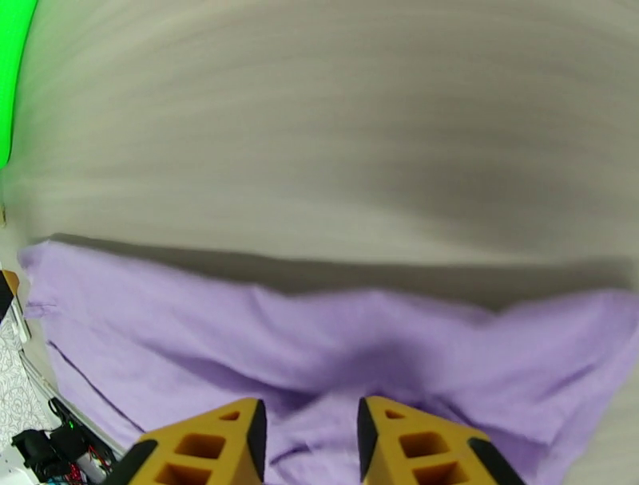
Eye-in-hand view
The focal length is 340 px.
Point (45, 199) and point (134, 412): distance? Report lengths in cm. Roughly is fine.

24 centimeters

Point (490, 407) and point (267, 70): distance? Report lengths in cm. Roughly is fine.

20 centimeters

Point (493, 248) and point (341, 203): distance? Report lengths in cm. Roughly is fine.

7 centimeters

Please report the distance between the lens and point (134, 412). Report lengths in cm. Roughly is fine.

27 centimeters

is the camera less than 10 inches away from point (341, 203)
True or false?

true

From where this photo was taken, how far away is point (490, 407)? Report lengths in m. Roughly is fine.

0.14 meters

